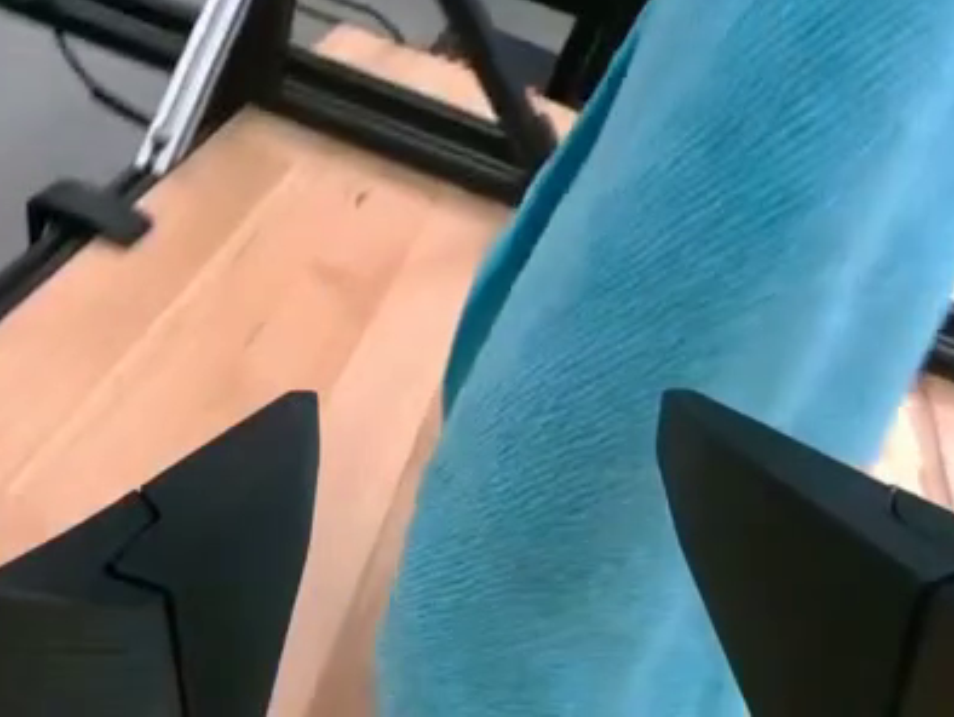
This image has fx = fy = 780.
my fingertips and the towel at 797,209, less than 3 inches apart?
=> yes
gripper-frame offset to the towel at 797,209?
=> right by 1.9 inches, then up by 0.9 inches, then forward by 1.1 inches
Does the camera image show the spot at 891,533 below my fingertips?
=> yes
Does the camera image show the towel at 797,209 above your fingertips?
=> yes
